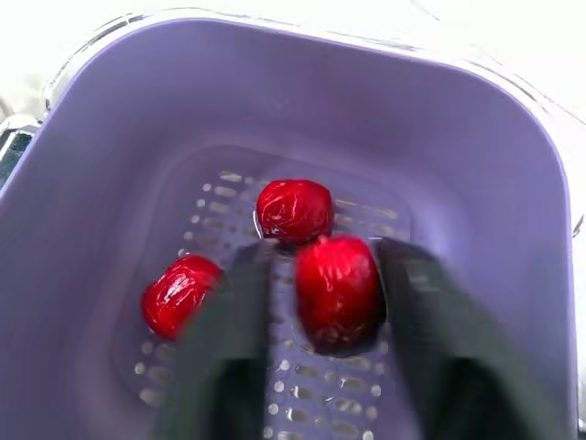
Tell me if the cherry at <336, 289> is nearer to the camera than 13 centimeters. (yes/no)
Yes
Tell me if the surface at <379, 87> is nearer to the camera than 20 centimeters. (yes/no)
Yes
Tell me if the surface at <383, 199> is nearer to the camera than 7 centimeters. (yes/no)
No
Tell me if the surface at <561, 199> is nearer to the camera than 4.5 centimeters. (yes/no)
No
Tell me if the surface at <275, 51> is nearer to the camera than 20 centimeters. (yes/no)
Yes
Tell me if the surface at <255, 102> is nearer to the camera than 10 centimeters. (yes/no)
No
